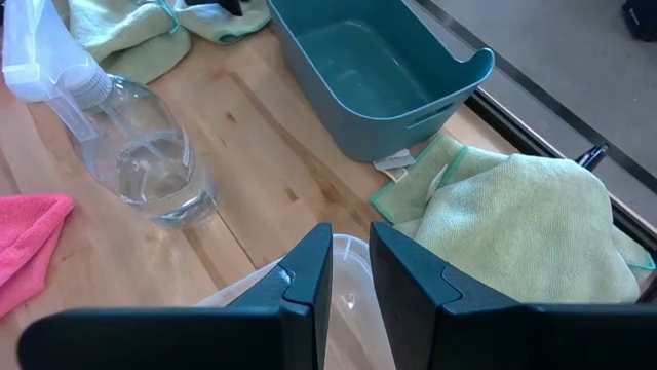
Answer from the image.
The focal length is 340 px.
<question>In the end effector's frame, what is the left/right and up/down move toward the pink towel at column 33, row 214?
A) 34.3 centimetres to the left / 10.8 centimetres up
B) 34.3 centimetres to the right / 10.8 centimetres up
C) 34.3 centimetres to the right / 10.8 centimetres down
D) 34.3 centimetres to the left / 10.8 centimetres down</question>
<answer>D</answer>
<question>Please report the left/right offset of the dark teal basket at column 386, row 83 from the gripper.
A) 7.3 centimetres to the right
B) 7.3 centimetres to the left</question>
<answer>A</answer>
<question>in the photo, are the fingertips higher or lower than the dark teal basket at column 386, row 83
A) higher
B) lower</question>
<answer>B</answer>
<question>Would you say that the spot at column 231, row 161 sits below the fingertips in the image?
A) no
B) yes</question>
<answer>A</answer>
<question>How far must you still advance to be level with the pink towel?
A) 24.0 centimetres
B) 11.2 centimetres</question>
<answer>A</answer>
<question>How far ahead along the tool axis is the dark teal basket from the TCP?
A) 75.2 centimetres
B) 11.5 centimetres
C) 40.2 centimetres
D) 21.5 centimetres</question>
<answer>C</answer>
